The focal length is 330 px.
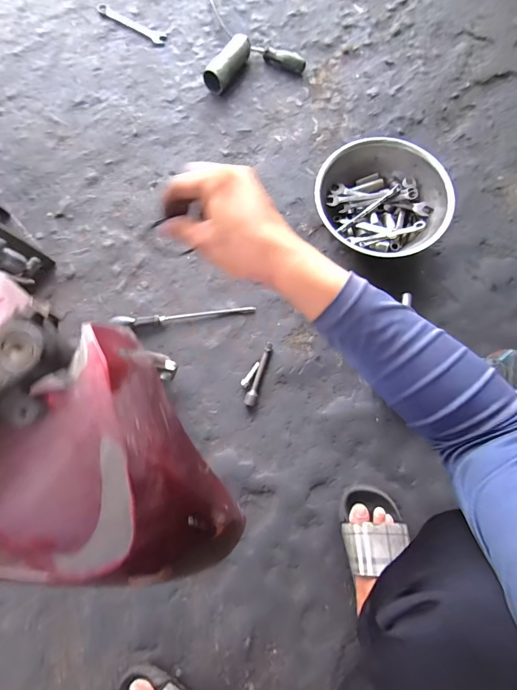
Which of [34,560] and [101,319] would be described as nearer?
[34,560]

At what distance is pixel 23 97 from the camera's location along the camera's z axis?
2.599ft

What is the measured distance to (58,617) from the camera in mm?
569

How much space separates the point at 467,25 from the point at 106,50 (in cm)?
89.4

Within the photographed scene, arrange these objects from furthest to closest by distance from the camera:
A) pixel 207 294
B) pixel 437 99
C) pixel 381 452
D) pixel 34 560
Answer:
pixel 437 99, pixel 207 294, pixel 381 452, pixel 34 560

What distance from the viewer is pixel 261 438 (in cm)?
64.3

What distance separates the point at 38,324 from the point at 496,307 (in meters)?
0.808

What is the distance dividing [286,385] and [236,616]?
1.368 feet

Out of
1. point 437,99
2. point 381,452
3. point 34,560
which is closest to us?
point 34,560

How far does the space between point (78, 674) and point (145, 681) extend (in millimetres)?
129

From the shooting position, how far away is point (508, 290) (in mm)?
688

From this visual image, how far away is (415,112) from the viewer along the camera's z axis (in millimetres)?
773

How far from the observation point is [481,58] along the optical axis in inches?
31.37

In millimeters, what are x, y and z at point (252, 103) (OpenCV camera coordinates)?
(-14, -575, 783)

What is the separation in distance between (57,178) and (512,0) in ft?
3.923

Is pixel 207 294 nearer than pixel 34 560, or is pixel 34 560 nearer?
pixel 34 560

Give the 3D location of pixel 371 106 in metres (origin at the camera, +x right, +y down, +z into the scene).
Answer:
(0.268, -0.566, 0.780)

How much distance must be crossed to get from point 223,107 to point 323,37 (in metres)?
0.322

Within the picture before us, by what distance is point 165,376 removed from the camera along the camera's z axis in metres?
0.609

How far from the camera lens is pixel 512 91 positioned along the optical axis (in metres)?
0.774

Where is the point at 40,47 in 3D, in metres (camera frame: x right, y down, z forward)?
(-0.536, -0.732, 0.810)

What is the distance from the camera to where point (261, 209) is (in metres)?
0.262

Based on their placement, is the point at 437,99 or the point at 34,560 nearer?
the point at 34,560
